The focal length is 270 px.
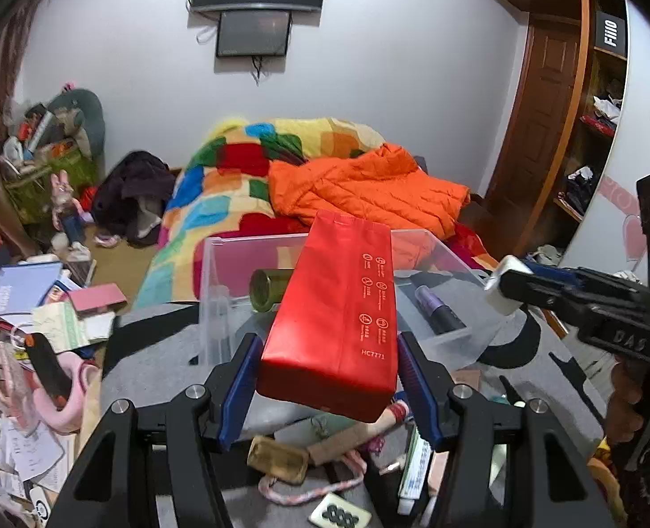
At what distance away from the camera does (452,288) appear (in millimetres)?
284

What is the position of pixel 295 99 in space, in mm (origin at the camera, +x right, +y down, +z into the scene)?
(-186, -1002, 1448)

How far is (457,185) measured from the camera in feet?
1.997

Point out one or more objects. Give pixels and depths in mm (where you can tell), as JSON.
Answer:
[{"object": "roll", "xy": [501, 302], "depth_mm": 157}, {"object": "pink-white cord", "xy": [311, 493]}, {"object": "gold tin", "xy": [279, 460], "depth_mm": 143}, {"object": "purple tube", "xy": [436, 308], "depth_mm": 282}, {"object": "long red box", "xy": [334, 311], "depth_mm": 115}, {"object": "clear plastic bin", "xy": [223, 266]}]

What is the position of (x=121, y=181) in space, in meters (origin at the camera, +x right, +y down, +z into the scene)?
(-0.666, -0.273, 0.680)

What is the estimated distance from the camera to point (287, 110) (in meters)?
1.481

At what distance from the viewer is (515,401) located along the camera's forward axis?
0.201 metres

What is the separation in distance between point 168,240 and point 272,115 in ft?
4.006

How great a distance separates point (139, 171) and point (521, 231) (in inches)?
97.59

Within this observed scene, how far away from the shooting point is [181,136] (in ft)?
4.520

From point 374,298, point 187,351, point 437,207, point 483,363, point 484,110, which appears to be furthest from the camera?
point 484,110

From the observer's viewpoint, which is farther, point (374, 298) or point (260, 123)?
point (260, 123)

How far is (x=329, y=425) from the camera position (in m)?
0.172

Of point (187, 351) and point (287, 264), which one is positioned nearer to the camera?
point (187, 351)

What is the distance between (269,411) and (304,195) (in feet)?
1.653

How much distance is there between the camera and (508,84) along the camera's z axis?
1.569 metres

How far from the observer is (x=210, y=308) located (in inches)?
7.38

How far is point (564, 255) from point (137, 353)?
1640 mm
